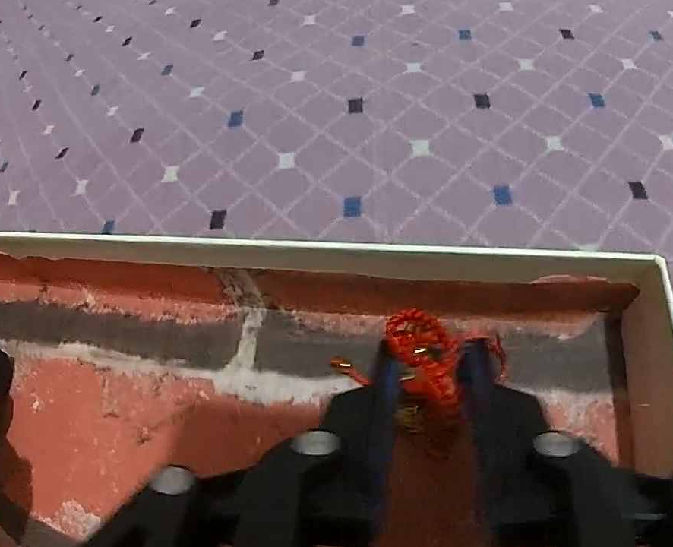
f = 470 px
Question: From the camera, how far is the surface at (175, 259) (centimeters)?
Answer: 14 centimeters.

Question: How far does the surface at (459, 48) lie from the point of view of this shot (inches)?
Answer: 8 inches.

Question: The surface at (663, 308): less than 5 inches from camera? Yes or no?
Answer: Yes.

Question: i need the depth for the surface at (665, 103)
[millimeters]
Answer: 163 millimeters.

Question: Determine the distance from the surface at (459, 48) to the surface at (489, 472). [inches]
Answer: 8 inches.

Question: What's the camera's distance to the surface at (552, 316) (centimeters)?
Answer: 13 centimeters.

